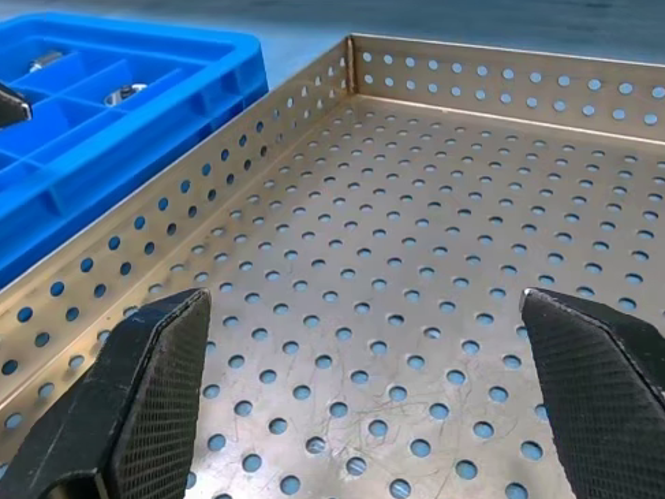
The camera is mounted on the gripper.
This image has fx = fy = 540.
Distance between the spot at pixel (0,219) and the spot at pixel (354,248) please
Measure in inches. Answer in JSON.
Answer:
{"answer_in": 5.8}
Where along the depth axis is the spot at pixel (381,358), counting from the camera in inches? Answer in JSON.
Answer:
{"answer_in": 7.8}
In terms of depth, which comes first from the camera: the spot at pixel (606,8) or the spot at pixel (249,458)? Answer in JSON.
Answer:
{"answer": "spot at pixel (249,458)"}
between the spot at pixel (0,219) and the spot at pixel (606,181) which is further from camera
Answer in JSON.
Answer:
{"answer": "spot at pixel (606,181)"}
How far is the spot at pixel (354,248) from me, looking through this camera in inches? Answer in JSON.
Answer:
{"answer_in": 9.8}
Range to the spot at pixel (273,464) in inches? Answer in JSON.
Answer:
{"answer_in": 6.8}
